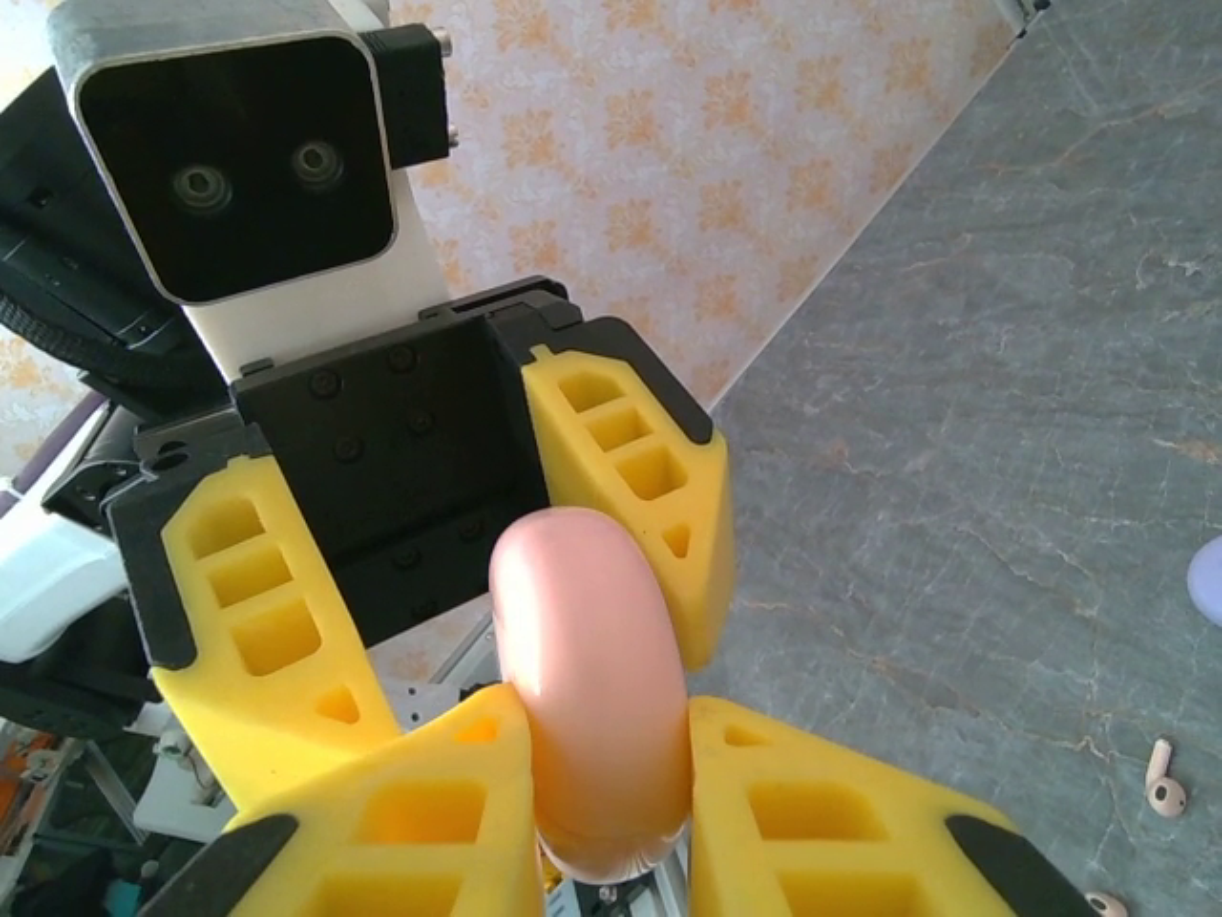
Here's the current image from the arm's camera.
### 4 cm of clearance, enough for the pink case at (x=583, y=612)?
yep

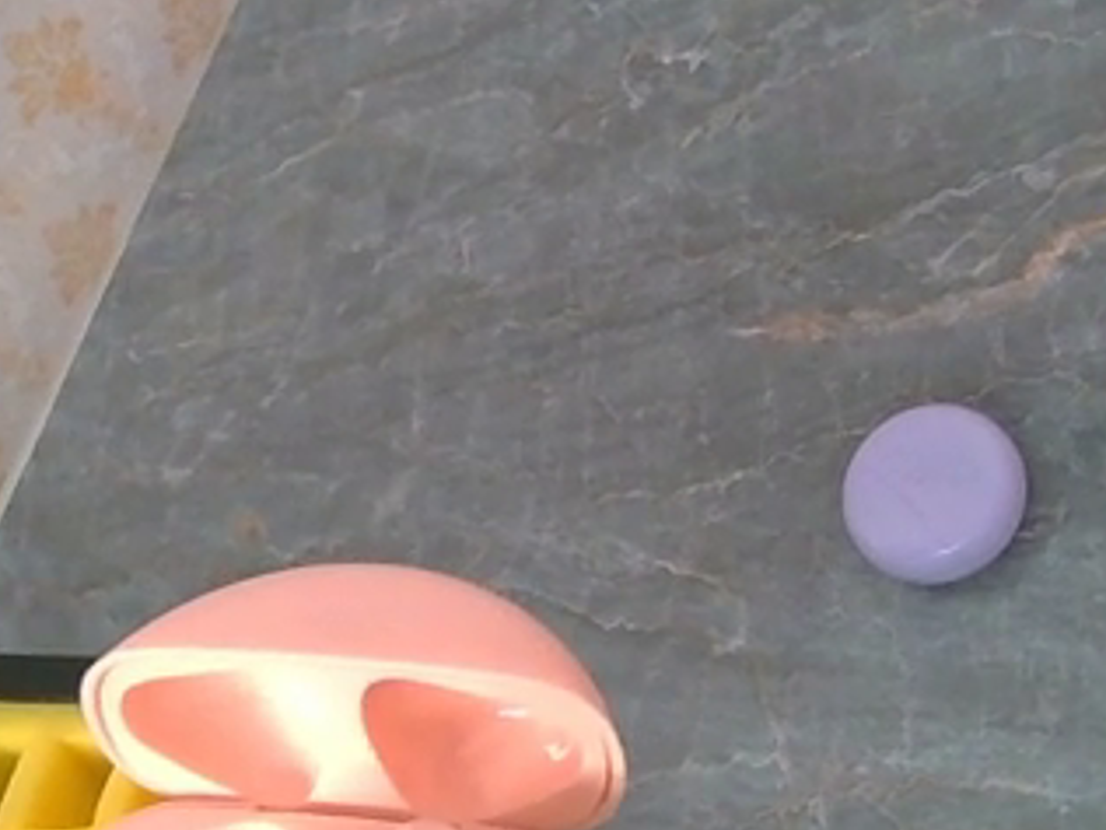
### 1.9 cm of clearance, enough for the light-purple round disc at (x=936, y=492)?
nope

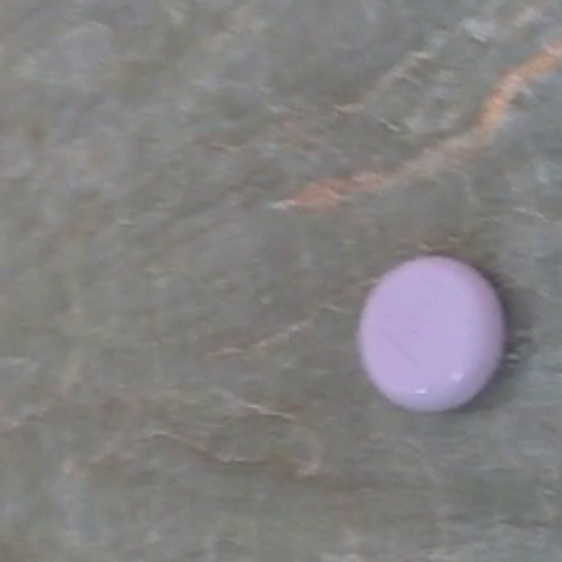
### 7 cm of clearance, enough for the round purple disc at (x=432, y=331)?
yep

